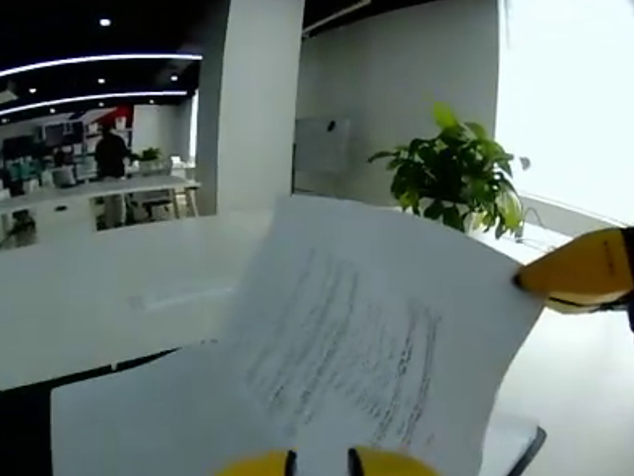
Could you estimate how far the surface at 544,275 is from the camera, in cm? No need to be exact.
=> approx. 11 centimetres
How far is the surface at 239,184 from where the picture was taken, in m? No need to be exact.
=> approx. 2.87 metres
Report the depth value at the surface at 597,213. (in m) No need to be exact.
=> approx. 1.65 metres
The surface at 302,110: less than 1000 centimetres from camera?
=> yes
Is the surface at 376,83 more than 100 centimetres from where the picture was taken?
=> yes
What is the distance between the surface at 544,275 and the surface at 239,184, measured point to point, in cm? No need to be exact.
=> approx. 290 centimetres
